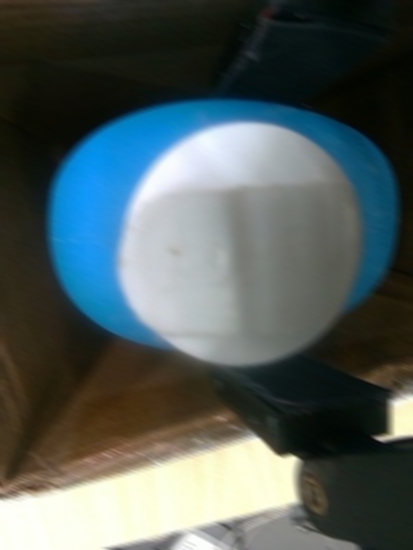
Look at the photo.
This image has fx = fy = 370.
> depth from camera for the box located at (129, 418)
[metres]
0.097 m
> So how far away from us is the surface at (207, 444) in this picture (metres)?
0.087 m
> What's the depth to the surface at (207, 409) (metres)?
0.091 m
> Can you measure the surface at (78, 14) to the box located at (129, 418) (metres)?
0.091 m
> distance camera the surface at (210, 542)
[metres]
1.108 m
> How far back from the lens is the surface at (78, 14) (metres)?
0.070 m
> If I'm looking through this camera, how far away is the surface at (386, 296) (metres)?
0.143 m
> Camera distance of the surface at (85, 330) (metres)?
0.153 m
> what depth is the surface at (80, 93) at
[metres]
0.119 m
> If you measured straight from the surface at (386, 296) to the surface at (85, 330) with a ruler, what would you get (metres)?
0.120 m
